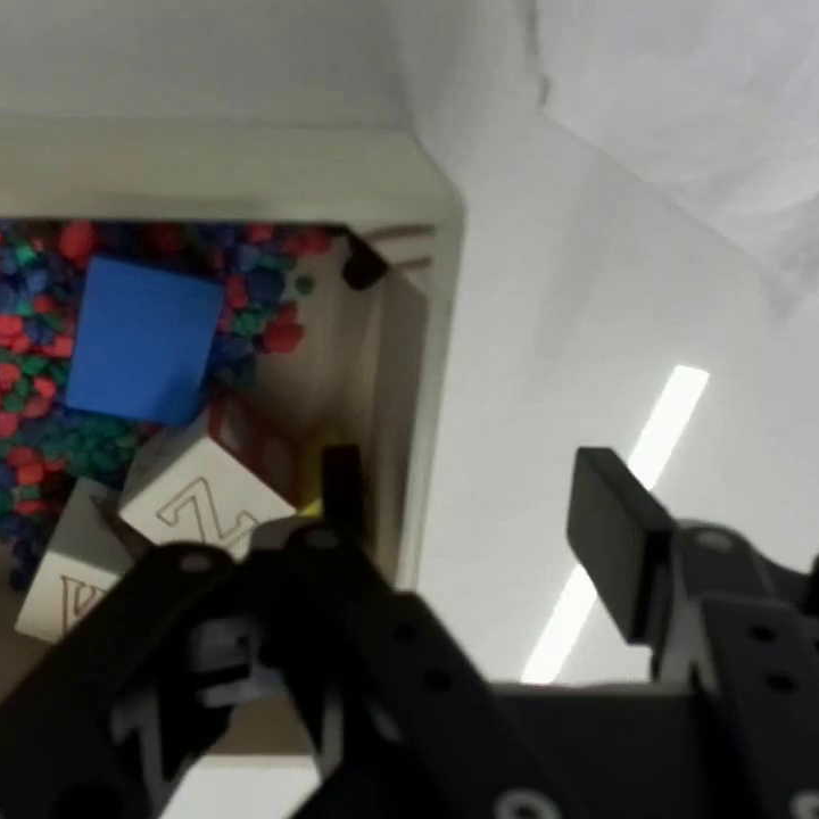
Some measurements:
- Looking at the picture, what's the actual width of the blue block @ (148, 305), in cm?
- I'd say 2.9 cm.
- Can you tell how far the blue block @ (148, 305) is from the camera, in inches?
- That's 7.0 in.
